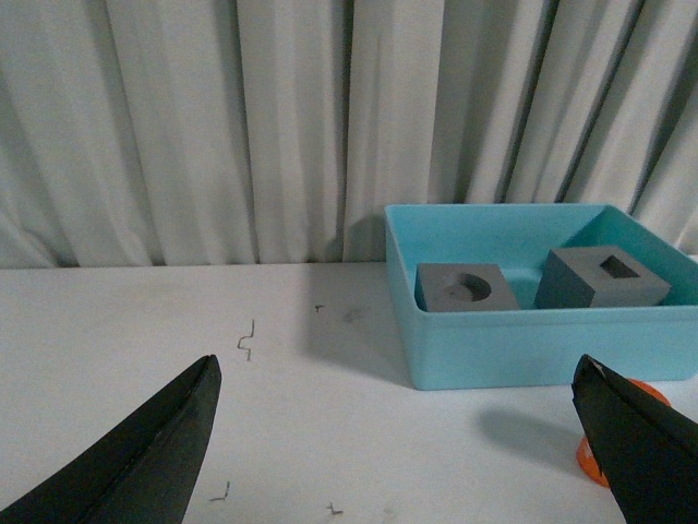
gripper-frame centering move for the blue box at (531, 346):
160 millimetres to the right and 192 millimetres down.
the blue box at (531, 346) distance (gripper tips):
341 millimetres.
